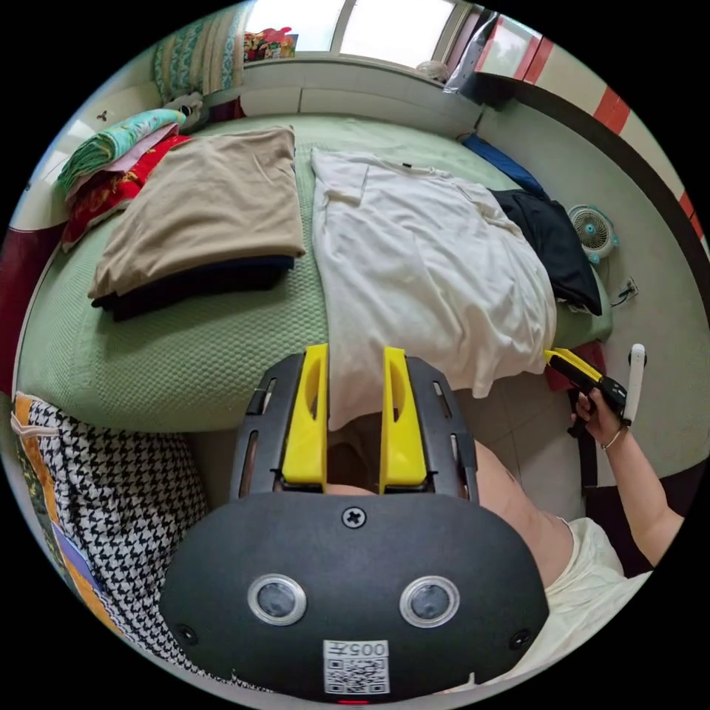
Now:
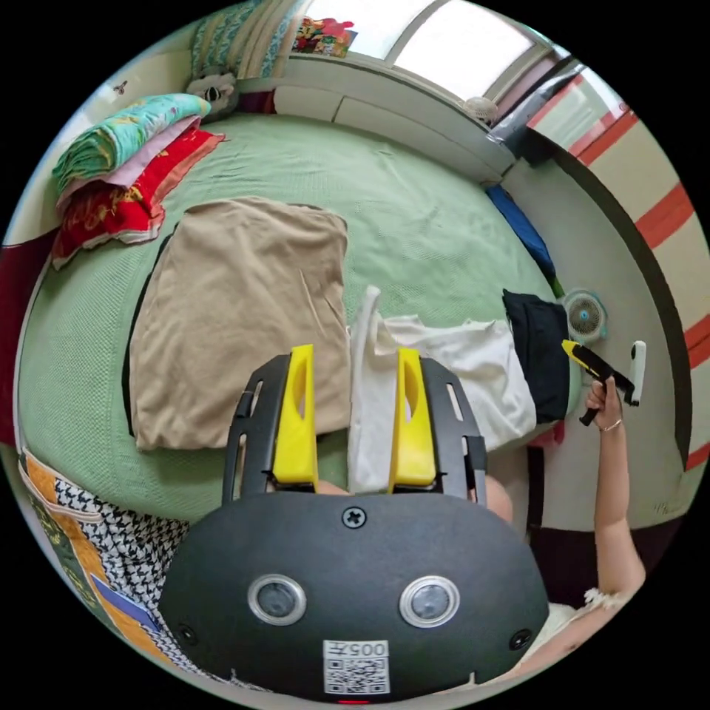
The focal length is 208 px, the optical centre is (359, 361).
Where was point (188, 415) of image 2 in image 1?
[134, 245]
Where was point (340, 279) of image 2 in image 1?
[289, 156]
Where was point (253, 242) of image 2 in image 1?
[215, 146]
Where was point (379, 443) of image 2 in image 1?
[347, 282]
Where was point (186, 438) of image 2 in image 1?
[125, 266]
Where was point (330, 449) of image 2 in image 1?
[282, 294]
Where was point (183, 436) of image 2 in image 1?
[123, 266]
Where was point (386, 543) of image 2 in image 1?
on the gripper
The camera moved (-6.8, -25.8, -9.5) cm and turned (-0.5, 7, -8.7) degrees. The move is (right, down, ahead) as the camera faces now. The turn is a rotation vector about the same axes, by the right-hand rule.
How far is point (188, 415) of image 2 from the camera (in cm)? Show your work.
Same point in image 1: (134, 245)
Lens distortion: too large to triangulate
Estimated depth ≈ 20.0 cm
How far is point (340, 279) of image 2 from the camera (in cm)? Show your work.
Same point in image 1: (289, 156)
Lens distortion: too large to triangulate
Estimated depth ≈ 33.6 cm
